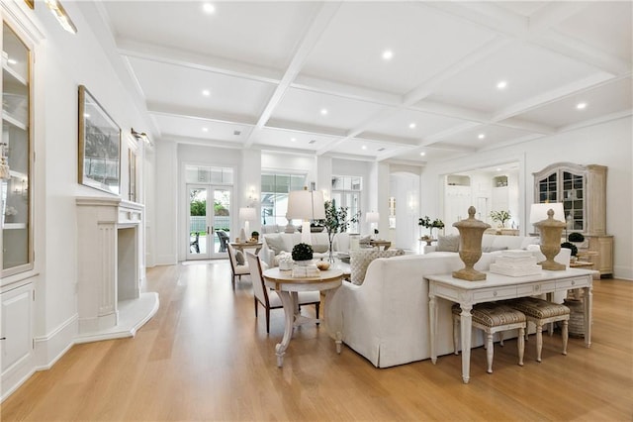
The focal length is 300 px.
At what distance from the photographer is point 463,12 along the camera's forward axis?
3045 millimetres

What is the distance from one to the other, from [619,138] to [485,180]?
5.69 m

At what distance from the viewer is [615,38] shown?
11.9 feet

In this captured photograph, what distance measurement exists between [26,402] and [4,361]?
0.32 metres

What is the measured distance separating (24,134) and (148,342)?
6.73 feet

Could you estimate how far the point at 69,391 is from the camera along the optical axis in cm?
210

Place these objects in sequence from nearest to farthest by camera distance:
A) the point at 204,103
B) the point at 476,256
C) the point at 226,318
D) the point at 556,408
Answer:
the point at 556,408, the point at 476,256, the point at 226,318, the point at 204,103

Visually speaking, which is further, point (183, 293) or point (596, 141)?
point (596, 141)

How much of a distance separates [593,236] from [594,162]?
1.59m

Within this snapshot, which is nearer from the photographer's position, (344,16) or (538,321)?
(538,321)

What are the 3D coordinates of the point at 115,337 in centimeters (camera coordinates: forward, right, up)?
(301, -201, -126)

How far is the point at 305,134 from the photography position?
7.54m

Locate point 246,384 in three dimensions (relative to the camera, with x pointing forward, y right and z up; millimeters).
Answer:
(2188, -504, -1256)

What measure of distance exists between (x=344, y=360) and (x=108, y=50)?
4453 mm

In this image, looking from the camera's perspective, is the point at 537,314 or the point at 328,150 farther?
the point at 328,150

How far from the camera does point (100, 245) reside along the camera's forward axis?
3.10 metres

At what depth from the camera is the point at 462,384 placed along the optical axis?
219 centimetres

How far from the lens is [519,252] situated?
8.84 ft

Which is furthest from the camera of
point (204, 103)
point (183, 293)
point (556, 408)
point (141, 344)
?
point (204, 103)

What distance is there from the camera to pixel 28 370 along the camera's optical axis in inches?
89.4

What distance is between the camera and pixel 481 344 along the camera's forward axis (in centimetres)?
285

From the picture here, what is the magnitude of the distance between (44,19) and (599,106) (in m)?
8.18

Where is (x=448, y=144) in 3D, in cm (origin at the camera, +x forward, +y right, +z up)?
(867, 379, 191)
